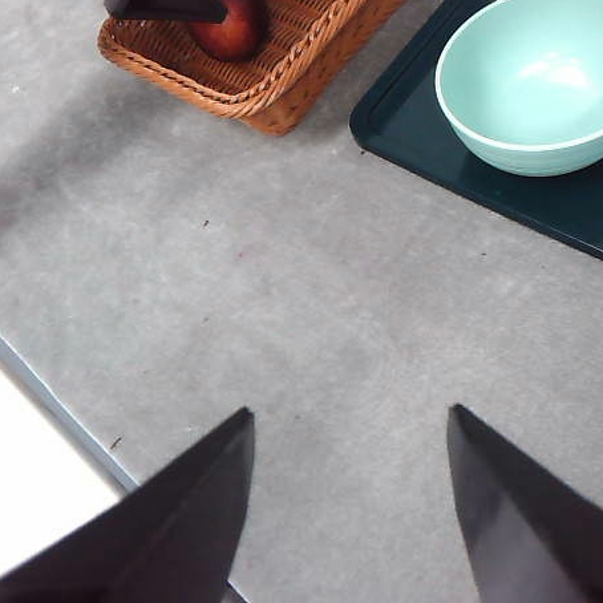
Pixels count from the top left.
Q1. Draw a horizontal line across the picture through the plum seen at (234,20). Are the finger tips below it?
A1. Yes.

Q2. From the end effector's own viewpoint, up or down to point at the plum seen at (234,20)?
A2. Head up to aim at the plum seen at (234,20).

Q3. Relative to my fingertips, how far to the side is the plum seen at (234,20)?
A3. 8.4 centimeters left to line up with the plum seen at (234,20).

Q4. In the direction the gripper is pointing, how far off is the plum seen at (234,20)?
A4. Close to 38.2 centimeters.

